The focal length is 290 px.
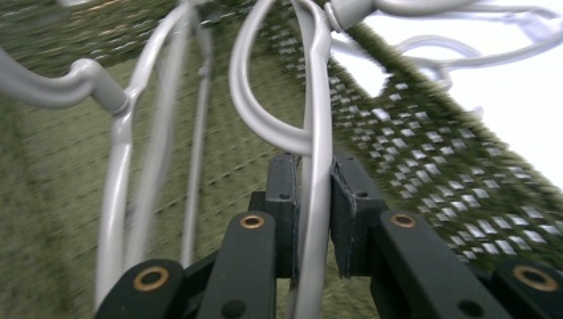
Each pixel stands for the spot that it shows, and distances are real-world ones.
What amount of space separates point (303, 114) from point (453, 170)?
0.479ft

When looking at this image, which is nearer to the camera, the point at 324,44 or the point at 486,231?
the point at 324,44

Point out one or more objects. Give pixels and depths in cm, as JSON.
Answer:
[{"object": "basket", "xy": [318, 200], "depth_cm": 9.1}]

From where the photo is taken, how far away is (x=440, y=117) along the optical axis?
6.41 inches

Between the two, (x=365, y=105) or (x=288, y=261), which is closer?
(x=288, y=261)

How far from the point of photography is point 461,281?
0.05 m

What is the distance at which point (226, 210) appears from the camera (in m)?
0.23

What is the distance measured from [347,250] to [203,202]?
0.18m

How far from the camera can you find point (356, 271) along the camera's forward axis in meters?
0.08

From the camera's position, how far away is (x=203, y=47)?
31.9 centimetres

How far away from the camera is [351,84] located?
0.22m

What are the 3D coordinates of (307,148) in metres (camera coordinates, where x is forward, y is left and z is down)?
(0.100, -0.009, -0.004)

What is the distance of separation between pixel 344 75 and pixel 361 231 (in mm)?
175

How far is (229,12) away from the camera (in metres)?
0.34

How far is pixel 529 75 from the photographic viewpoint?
1.108 ft

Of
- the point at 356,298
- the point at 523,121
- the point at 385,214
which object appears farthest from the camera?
the point at 523,121

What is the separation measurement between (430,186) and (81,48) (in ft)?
1.09

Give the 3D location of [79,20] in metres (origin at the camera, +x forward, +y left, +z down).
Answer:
(0.261, 0.185, -0.127)
